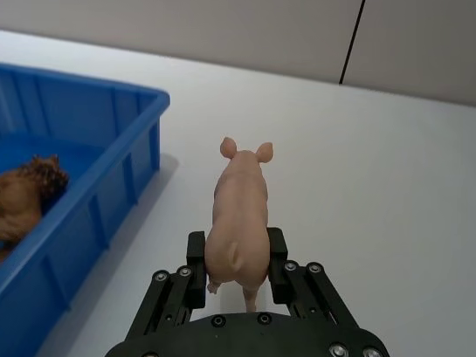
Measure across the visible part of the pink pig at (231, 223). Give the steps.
Real span ≈ 2.6 cm
Opposite edges: (212, 221), (266, 228)
Span in the image = √((266 - 212)² + (228 - 221)²) = 54 px
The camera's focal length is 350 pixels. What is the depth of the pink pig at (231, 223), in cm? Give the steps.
Distance = focal length × real span / span in the image = 350 × 2.6 / 54 = 16.9 cm
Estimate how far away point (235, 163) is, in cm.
18.9
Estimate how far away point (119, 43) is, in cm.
56.7
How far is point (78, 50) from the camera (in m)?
0.548
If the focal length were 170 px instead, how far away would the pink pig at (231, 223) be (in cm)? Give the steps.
Distance = focal length × real span / span in the image = 170 × 2.6 / 54 = 8.2 cm
